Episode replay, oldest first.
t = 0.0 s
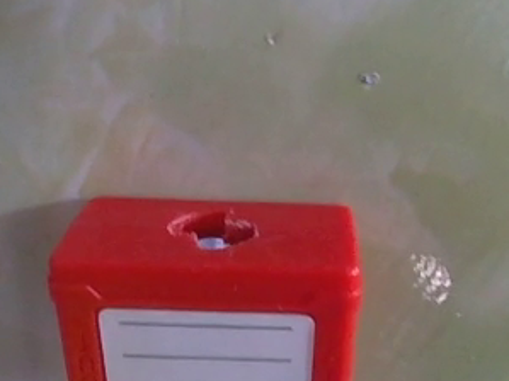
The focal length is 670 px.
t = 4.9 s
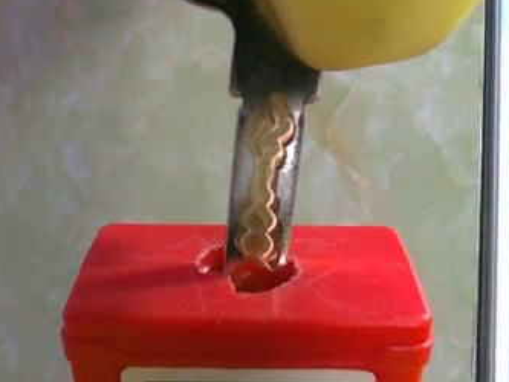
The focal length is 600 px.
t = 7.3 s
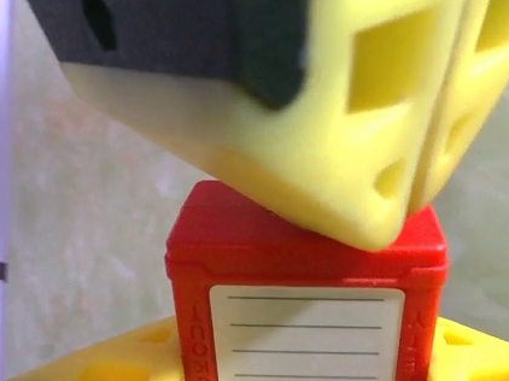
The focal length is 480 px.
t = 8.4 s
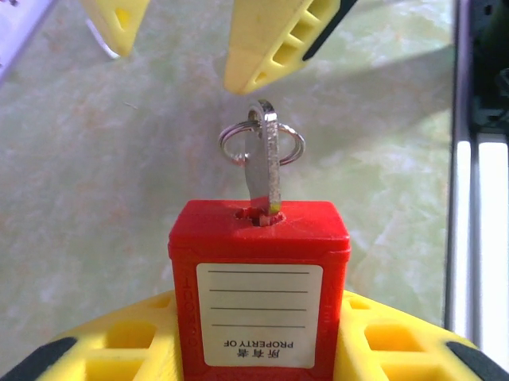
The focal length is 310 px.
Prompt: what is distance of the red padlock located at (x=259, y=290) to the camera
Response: 2.6 in.

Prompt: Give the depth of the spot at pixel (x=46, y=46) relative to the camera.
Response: I'd estimate 22.3 in.

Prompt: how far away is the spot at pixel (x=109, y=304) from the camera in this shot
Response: I'd estimate 12.9 in.

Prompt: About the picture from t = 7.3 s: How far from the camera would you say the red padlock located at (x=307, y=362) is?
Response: It's 2.7 in away.

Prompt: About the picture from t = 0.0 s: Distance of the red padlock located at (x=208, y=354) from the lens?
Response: That's 3.3 in.

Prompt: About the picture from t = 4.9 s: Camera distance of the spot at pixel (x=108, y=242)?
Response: Maybe 2.9 in.

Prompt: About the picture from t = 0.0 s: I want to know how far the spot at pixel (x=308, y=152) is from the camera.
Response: That's 3.7 in.

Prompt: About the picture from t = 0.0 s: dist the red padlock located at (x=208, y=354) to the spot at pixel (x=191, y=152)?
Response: Estimated: 1.1 in.

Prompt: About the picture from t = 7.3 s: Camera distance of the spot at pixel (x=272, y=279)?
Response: It's 2.5 in away.

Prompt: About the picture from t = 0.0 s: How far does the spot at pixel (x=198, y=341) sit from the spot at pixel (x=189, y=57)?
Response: It comes to 1.5 in.

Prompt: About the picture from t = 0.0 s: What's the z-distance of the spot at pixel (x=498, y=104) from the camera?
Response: That's 3.6 in.

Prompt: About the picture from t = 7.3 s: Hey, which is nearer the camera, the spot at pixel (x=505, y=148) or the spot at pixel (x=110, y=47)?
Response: The spot at pixel (x=110, y=47) is in front.

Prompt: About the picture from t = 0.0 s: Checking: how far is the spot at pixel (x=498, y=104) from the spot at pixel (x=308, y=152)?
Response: About 1.1 in.

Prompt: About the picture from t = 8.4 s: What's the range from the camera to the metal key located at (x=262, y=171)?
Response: I'd say 2.6 in.

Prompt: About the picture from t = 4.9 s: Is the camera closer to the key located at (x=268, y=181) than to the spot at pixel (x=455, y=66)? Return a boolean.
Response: true

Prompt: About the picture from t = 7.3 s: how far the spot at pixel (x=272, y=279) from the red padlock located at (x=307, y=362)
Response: 0.6 in

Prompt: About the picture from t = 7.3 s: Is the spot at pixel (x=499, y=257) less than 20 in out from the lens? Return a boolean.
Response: true

